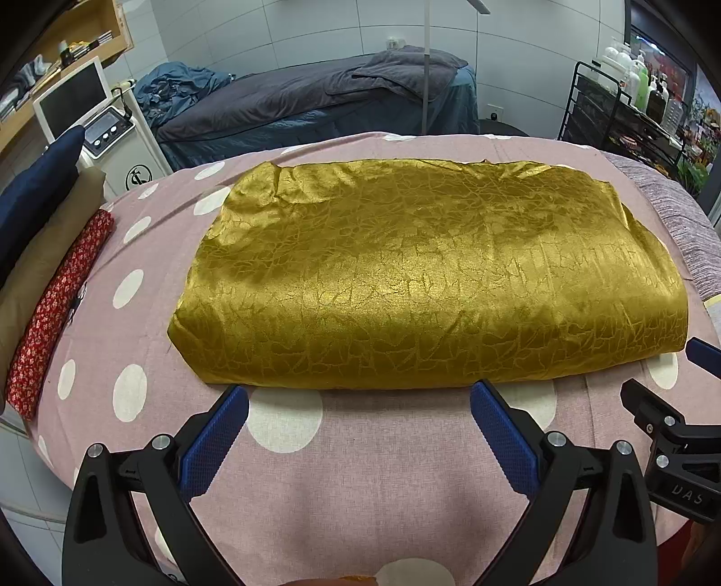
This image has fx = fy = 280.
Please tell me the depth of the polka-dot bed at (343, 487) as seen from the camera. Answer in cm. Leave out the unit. 18.4
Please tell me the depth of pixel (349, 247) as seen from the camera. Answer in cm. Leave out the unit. 20.3
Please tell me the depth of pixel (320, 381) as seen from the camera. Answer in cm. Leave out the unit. 18.8
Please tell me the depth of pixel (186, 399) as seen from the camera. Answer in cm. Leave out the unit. 23.3
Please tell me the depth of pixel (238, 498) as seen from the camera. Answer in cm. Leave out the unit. 18.1
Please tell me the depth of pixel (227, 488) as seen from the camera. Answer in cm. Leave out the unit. 18.6
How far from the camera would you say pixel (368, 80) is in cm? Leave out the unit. 63.6
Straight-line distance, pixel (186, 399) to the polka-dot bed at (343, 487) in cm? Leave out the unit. 17.9
